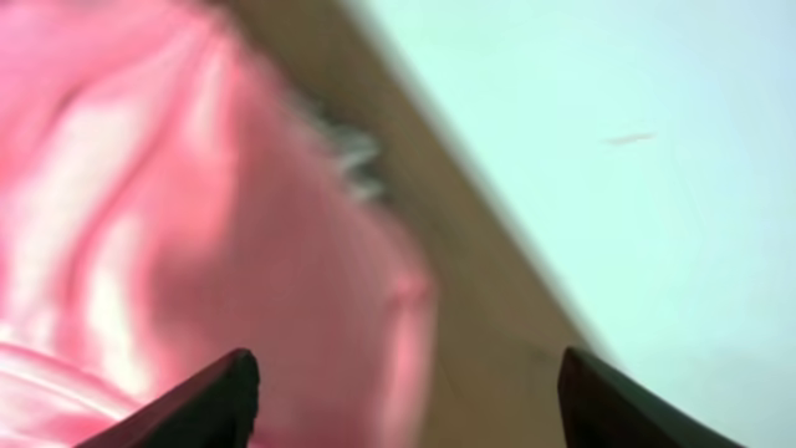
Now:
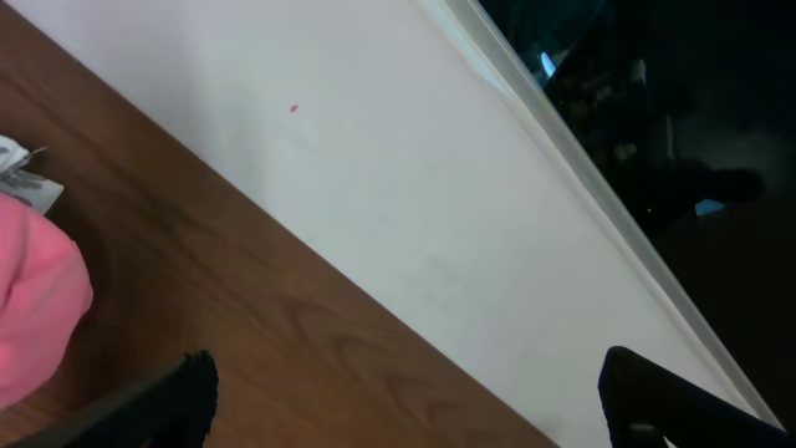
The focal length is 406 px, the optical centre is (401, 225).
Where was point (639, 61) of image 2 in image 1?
out of view
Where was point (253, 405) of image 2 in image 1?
out of view
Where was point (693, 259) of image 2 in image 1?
out of view
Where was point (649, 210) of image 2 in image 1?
out of view
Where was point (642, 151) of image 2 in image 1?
out of view
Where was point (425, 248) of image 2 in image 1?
[762, 343]
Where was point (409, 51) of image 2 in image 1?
out of view
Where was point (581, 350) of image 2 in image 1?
out of view
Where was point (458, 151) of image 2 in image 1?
out of view
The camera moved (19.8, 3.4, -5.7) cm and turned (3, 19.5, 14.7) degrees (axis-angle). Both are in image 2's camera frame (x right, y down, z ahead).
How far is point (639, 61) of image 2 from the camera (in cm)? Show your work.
In image 1: out of view, so can't triangulate
Depth ~ 42.7 cm
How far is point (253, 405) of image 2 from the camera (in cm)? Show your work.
In image 1: out of view, so can't triangulate
Depth ~ 45.7 cm
